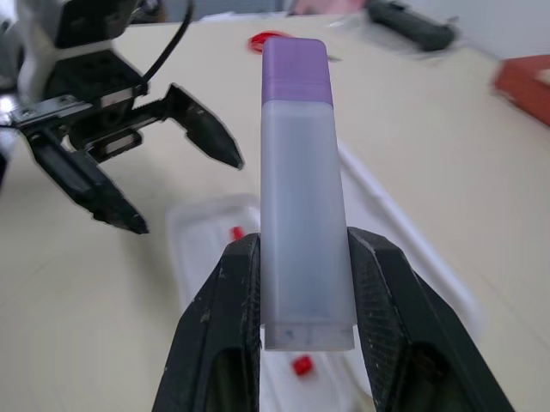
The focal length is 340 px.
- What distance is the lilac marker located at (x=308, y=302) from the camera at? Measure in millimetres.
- 86 millimetres
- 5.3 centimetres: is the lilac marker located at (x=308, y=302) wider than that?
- No
